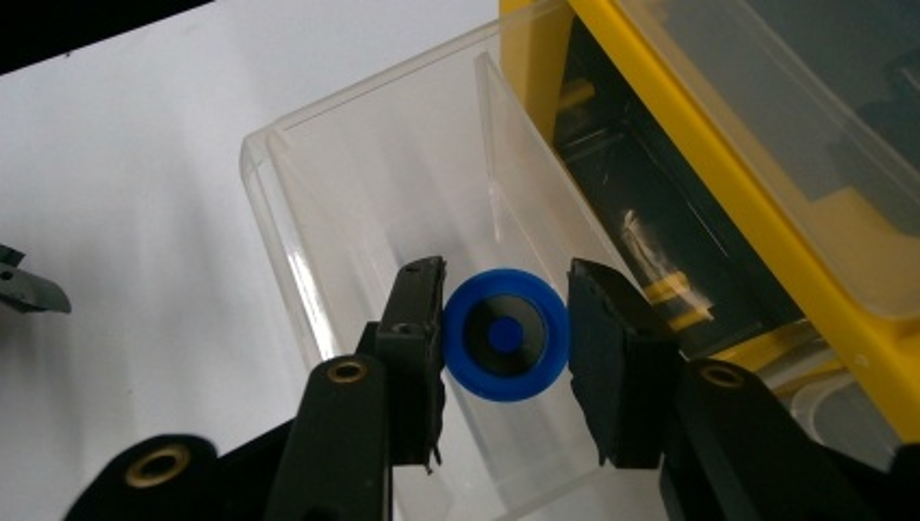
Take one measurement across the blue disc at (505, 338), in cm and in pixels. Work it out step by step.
Actual span ≈ 2.3 cm
Edges: (505, 270), (505, 400)
Span in the image = 400 - 270 = 130 px
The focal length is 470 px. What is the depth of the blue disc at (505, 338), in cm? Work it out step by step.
Depth = focal length · actual span / span in the image = 470 · 2.3 / 130 = 8.3 cm
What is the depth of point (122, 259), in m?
0.24
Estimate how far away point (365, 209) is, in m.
0.20
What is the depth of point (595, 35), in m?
0.13
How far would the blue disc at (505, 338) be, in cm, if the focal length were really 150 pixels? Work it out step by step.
Depth = focal length · actual span / span in the image = 150 · 2.3 / 130 = 2.7 cm
